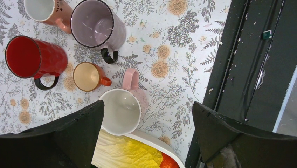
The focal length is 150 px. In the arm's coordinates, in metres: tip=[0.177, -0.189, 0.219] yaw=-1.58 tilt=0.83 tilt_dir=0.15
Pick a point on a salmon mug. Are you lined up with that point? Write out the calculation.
Salmon mug: at (45, 10)
Where the gripper would land, going straight down: (163, 88)
Gap right in the image ~ -0.249 m
Gap up in the image ~ 0.170 m
Image right, in the arm's axes = (cos(yaw), sin(yaw)) = (cos(-1.58), sin(-1.58)) = (-0.009, -1.000)
Image up, in the arm's axes = (-sin(yaw), cos(yaw)) = (1.000, -0.009)
Move = gap right * image right + gap up * image up = -0.249 * (-0.009, -1.000) + 0.170 * (1.000, -0.009) = (0.172, 0.247) m
Goal = tip + move = (0.177, -0.189) + (0.172, 0.247) = (0.349, 0.058) m
Distance to move = sqrt(0.172**2 + 0.247**2) = 0.301 m
Lined up (within 0.02 m)? 0.301 >= 0.02, so no
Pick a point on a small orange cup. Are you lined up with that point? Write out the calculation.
Small orange cup: at (87, 76)
Where the gripper would land, going straight down: (163, 88)
Gap right in the image ~ -0.160 m
Gap up in the image ~ 0.029 m
Image right, in the arm's axes = (cos(yaw), sin(yaw)) = (cos(-1.58), sin(-1.58)) = (-0.009, -1.000)
Image up, in the arm's axes = (-sin(yaw), cos(yaw)) = (1.000, -0.009)
Move = gap right * image right + gap up * image up = -0.160 * (-0.009, -1.000) + 0.029 * (1.000, -0.009) = (0.030, 0.160) m
Goal = tip + move = (0.177, -0.189) + (0.030, 0.160) = (0.207, -0.029) m
Distance to move = sqrt(0.030**2 + 0.160**2) = 0.163 m
Lined up (within 0.02 m)? 0.163 >= 0.02, so no
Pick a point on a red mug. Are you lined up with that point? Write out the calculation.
Red mug: at (33, 55)
Where the gripper would land, going straight down: (163, 88)
Gap right in the image ~ -0.319 m
Gap up in the image ~ 0.080 m
Image right, in the arm's axes = (cos(yaw), sin(yaw)) = (cos(-1.58), sin(-1.58)) = (-0.009, -1.000)
Image up, in the arm's axes = (-sin(yaw), cos(yaw)) = (1.000, -0.009)
Move = gap right * image right + gap up * image up = -0.319 * (-0.009, -1.000) + 0.080 * (1.000, -0.009) = (0.083, 0.318) m
Goal = tip + move = (0.177, -0.189) + (0.083, 0.318) = (0.260, 0.129) m
Distance to move = sqrt(0.083**2 + 0.318**2) = 0.329 m
Lined up (within 0.02 m)? 0.329 >= 0.02, so no
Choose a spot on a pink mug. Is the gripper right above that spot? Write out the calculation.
Pink mug: at (123, 109)
Where the gripper would land, going straight down: (163, 88)
Gap right in the image ~ -0.095 m
Gap up in the image ~ -0.051 m
Image right, in the arm's axes = (cos(yaw), sin(yaw)) = (cos(-1.58), sin(-1.58)) = (-0.009, -1.000)
Image up, in the arm's axes = (-sin(yaw), cos(yaw)) = (1.000, -0.009)
Move = gap right * image right + gap up * image up = -0.095 * (-0.009, -1.000) + (-0.051) * (1.000, -0.009) = (-0.050, 0.095) m
Goal = tip + move = (0.177, -0.189) + (-0.050, 0.095) = (0.127, -0.094) m
Distance to move = sqrt((-0.050)**2 + 0.095**2) = 0.107 m
Lined up (within 0.02 m)? 0.107 >= 0.02, so no
